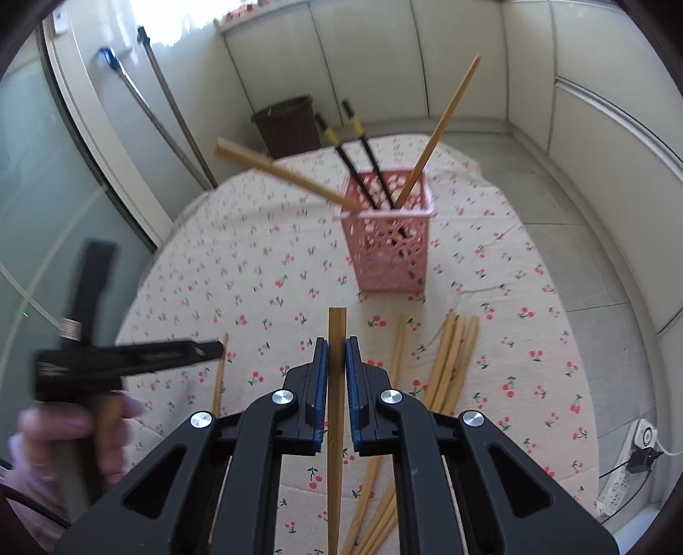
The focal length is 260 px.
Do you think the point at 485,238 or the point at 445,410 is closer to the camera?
The point at 445,410.
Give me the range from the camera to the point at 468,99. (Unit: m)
It's roughly 0.87 meters from the lens.
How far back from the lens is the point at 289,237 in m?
I'd say 0.36 meters.
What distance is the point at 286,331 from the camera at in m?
Around 0.27 meters.
